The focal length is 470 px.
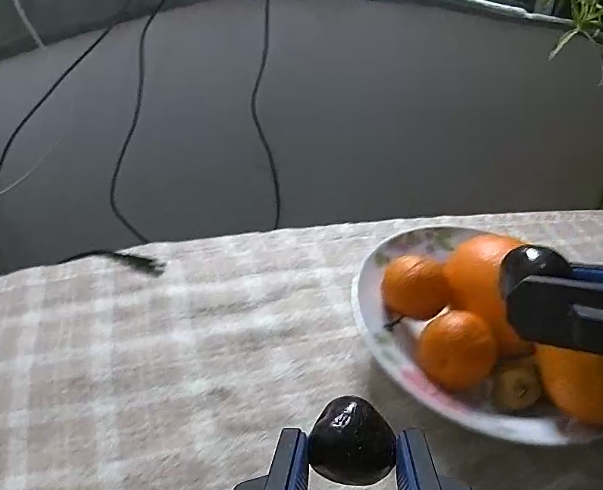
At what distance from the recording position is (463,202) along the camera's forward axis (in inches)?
30.15

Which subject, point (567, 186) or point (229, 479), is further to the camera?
point (567, 186)

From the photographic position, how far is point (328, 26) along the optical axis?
1.727 ft

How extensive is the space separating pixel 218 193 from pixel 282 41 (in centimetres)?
21.1

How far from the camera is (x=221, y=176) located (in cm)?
59.3

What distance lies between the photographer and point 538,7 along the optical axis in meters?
0.598

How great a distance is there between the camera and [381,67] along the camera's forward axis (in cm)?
58.0

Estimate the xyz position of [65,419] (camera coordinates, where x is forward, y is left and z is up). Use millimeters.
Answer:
(200, 120, -80)

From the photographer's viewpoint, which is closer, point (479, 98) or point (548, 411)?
point (548, 411)

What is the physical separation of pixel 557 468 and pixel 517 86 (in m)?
0.633

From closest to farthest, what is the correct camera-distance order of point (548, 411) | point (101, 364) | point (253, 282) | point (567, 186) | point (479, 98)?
point (548, 411), point (101, 364), point (253, 282), point (479, 98), point (567, 186)

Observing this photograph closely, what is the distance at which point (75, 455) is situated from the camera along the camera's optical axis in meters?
0.184

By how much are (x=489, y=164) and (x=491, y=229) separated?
39.0 cm

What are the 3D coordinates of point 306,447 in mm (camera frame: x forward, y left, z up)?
(109, -1, -50)

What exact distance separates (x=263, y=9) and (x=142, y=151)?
0.706 feet

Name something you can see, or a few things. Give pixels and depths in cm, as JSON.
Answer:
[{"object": "plate", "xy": [385, 350], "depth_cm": 21.8}, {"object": "beige checked cloth", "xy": [59, 395], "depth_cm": 21.1}, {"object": "small brown fruit", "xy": [517, 384], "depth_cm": 20.9}, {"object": "small dark fruit", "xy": [351, 442], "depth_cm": 11.1}]

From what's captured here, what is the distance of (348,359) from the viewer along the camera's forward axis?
0.250 meters

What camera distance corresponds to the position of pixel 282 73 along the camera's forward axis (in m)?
0.544
